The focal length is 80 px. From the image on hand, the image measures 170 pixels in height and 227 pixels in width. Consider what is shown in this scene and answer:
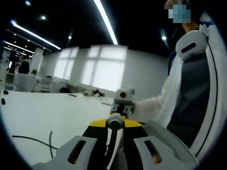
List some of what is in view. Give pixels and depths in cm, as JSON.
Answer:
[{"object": "gland", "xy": [116, 121], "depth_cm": 10.0}]

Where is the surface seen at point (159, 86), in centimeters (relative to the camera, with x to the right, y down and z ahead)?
(156.0, 4.2, 226.3)

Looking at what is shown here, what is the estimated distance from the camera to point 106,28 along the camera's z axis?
2.071 meters

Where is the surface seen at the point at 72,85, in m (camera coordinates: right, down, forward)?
(-1.551, -0.007, 2.438)

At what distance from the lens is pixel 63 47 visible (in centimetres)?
316.2

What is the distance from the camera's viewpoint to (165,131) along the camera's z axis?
15.4cm

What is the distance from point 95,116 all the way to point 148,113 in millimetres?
515

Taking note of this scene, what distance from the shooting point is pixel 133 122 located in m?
0.094

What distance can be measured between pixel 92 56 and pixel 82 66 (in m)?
0.584

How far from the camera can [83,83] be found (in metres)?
2.764

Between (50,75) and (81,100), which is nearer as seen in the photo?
(81,100)

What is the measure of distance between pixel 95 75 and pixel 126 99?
2.553 metres

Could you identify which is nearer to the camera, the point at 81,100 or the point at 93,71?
the point at 81,100

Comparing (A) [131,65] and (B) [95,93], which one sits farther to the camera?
(A) [131,65]

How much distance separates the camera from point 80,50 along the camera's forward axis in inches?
114.69

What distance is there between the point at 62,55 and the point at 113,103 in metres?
4.354

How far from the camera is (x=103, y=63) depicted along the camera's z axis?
267.3 centimetres

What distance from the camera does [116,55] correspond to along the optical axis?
102.73 inches
